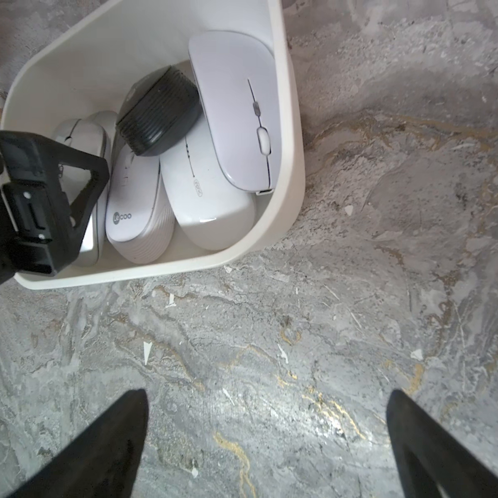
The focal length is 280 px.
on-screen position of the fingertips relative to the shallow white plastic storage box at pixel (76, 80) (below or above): below
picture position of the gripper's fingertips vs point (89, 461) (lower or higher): higher
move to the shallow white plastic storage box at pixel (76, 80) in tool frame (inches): left 6.0, up 3.9 and forward 7.5
